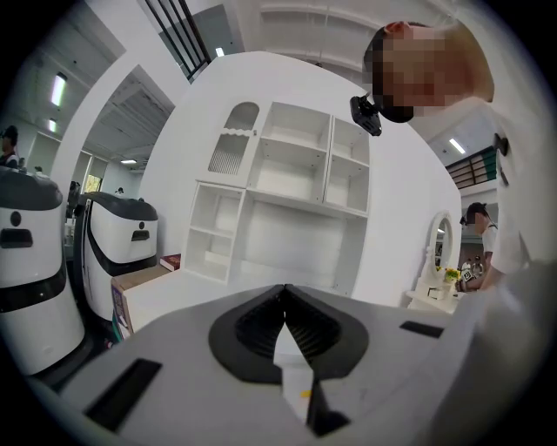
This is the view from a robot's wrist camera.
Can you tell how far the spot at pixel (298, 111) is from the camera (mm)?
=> 731 mm
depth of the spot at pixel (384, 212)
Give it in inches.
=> 35.3 in
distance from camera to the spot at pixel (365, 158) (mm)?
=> 727 mm
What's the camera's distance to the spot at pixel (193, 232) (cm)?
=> 67.0 cm
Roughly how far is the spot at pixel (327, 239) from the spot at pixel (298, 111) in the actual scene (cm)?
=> 92.1 cm
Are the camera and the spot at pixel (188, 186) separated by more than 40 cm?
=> yes
